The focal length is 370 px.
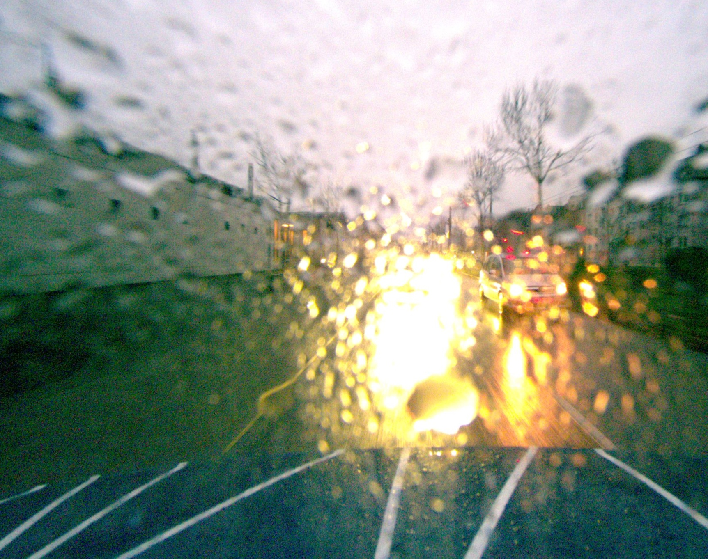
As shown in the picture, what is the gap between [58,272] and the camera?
14.9 meters

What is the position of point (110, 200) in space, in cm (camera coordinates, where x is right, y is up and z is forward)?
(-975, 328, 1694)

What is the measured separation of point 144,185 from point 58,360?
47.3 ft

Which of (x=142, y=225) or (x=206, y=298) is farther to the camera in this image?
(x=142, y=225)

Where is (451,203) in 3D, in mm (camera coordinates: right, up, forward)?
(7862, 5970, 28116)

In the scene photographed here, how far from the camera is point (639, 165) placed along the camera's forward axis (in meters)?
24.5

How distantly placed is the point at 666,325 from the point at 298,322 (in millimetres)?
8107

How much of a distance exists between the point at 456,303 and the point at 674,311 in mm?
6080

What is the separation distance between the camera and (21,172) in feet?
44.2

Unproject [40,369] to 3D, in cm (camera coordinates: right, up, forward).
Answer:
(-434, -125, 613)

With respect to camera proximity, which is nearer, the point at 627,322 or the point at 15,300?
the point at 627,322

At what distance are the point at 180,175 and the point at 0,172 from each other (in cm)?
973

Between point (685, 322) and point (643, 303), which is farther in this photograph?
point (643, 303)

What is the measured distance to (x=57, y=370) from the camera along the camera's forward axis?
237 inches

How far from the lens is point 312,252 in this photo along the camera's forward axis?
48501 millimetres

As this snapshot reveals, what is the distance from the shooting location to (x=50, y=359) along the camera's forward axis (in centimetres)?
659

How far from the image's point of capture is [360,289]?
19.1 metres

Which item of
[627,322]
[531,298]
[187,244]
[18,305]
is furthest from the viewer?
[187,244]

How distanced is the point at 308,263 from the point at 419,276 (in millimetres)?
28418

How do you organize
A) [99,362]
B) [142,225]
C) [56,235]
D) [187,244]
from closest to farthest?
[99,362]
[56,235]
[142,225]
[187,244]

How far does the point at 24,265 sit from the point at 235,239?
14.4m

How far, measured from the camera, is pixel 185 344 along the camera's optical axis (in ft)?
24.6

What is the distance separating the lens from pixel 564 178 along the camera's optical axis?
44.2 ft
